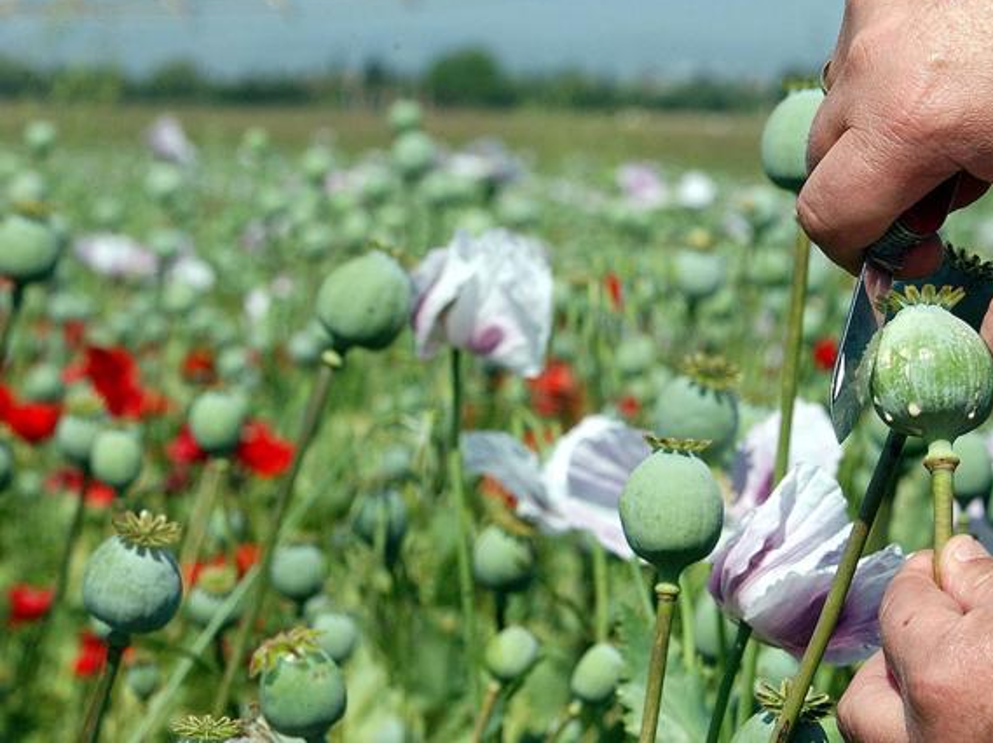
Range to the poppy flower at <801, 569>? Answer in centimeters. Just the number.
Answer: 94.3
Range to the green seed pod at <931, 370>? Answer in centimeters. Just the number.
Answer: 80.6
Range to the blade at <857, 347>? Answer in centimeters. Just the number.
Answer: 89.4
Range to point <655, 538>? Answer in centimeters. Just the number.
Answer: 90.2
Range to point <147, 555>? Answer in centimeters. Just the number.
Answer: 99.1
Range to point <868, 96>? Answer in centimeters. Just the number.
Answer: 88.5
